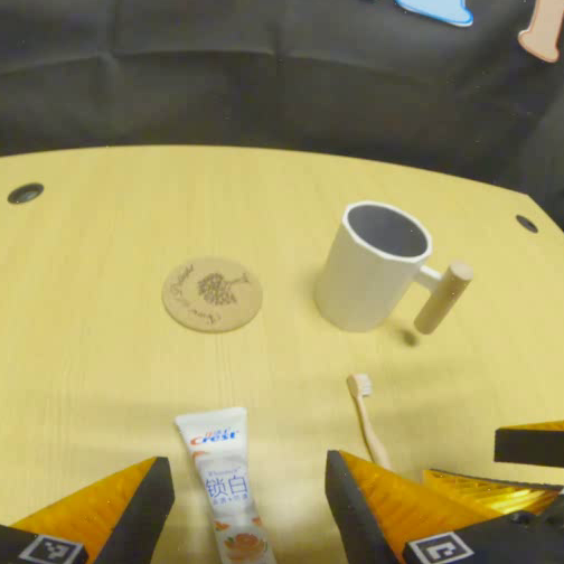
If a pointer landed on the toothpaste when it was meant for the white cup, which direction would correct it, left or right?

Right

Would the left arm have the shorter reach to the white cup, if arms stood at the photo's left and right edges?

No

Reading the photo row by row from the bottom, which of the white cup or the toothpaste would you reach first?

The toothpaste

